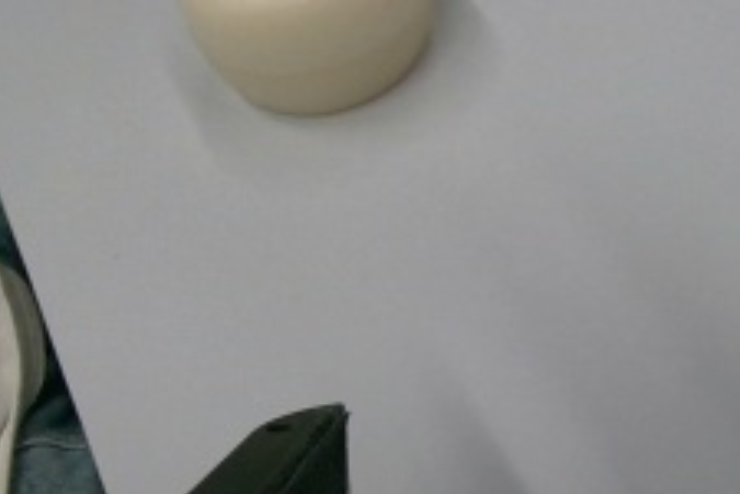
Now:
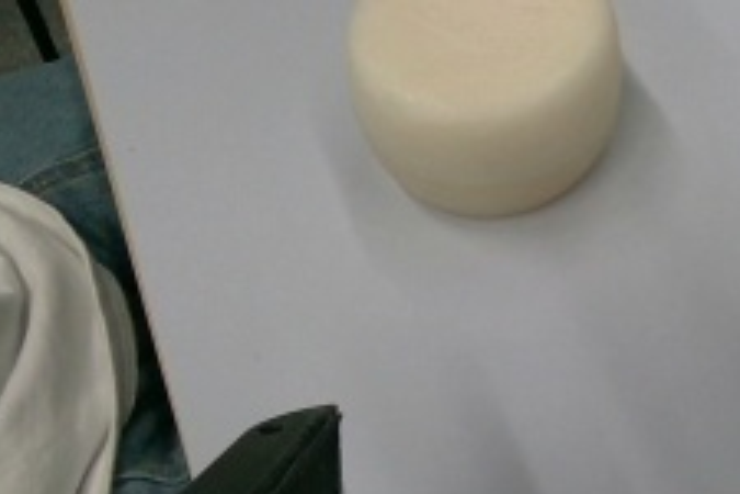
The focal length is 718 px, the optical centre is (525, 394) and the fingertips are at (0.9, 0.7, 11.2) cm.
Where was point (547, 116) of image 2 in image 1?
out of view
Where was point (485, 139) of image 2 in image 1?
[299, 22]
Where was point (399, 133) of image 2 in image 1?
[222, 28]
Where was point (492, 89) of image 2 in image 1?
out of view
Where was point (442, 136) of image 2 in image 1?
[262, 24]
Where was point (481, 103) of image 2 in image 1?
out of view
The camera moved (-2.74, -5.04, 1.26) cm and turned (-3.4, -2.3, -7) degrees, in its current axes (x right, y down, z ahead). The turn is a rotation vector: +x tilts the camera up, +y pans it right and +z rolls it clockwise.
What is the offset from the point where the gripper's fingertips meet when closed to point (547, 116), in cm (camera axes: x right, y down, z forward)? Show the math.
In image 1: out of view, so can't triangulate
Depth by eye ~ 15.6 cm
Right of the camera = (x - centre x) * depth / focal length = (547 - 525) * 15.6 / 718 = 0.5 cm
Down from the camera = (y - centre y) * depth / focal length = (116 - 394) * 15.6 / 718 = -6.0 cm
From the fingertips = (right, down, depth) - fingertips = (0.5, -6.0, 15.6) - (0.9, 0.7, 11.2) = (-0.4, -6.7, 4.4) cm
If I closed now, would that point be between the fingertips? no
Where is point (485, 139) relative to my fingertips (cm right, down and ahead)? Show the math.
In image 1: (299, 22)
Lens distortion: small
Corrected for the turn = (299, 22) rotated by (3.4, 2.3, 7) degrees = (374, -53)
Parallax in y = -53 - 139 = -192 px
Pixels from centre = -53 - 394 = -447 px
Depth = (focal length * move down - pixels from centre * move ahead) / parallax = (718 * (-5.04) - (-447) * 1.26) / (-192) = (-3618.72 - (-563.22)) / (-192) = -3055.5 / (-192) = 15.9 cm
Right of the camera = (x - centre x) * depth / focal length = (485 - 525) * 15.9 / 718 = -0.9 cm
Down from the camera = (y - centre y) * depth / focal length = (139 - 394) * 15.9 / 718 = -5.6 cm
From the fingertips = (right, down, depth) - fingertips = (-0.9, -5.6, 15.9) - (0.9, 0.7, 11.2) = (-1.8, -6.3, 4.7) cm
If I closed now, would that point be between the fingertips? no
